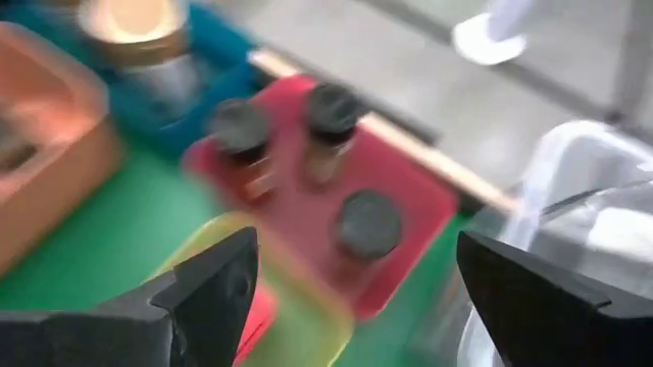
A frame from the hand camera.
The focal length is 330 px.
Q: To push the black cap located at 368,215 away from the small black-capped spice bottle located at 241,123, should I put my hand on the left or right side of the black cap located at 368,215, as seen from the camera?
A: Left.
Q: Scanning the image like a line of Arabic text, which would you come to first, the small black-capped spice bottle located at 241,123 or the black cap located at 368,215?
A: The black cap.
